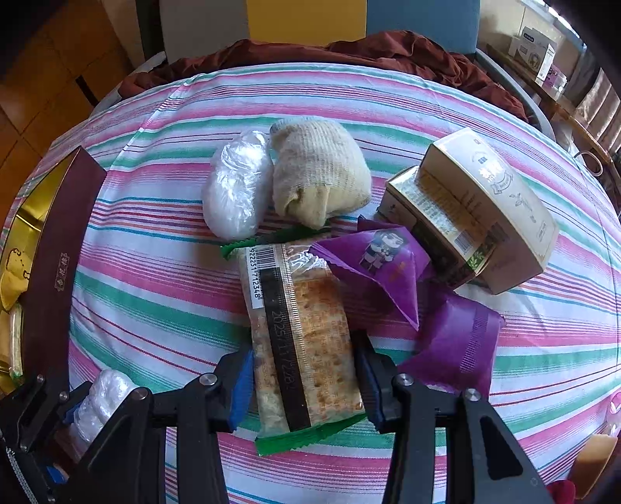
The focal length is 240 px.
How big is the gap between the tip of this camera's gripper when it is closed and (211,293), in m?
0.06

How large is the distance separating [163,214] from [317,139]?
124 mm

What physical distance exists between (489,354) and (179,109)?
369 millimetres

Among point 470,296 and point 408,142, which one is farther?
point 408,142

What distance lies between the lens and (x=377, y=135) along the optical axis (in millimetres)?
173

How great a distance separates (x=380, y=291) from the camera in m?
0.10

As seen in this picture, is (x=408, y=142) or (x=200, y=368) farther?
(x=408, y=142)

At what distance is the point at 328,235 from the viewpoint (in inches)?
5.17

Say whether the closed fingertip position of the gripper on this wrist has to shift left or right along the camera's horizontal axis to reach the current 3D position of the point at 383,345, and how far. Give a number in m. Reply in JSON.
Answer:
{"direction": "right", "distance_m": 0.041}

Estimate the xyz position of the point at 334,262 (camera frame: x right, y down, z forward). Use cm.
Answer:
(1.2, -0.4, 10.1)

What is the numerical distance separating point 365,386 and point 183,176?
0.637 feet

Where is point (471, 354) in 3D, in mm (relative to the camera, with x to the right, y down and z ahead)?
(75, 38, 84)

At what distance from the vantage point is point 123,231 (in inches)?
6.05

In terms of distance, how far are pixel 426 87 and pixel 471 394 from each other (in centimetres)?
32.9

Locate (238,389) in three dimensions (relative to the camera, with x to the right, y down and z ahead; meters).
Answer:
(-0.024, 0.044, 0.077)

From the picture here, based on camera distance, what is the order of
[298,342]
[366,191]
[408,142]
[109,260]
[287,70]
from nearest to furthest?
[298,342] → [366,191] → [109,260] → [408,142] → [287,70]

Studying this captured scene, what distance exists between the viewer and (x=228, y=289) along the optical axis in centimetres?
13.3

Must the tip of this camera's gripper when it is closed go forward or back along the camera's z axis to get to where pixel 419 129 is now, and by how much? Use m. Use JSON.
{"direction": "forward", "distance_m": 0.047}

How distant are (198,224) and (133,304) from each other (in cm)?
7.3

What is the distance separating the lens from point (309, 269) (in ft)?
0.38

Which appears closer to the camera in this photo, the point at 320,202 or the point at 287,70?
the point at 320,202

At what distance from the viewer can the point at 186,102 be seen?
0.22 metres

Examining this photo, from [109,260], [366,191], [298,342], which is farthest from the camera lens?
[109,260]

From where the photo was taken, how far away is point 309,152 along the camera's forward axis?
0.12m

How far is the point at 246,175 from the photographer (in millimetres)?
123

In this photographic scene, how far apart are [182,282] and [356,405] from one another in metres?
0.12

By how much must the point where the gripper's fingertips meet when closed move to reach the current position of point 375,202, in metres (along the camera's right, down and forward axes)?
(0.045, -0.082, 0.021)
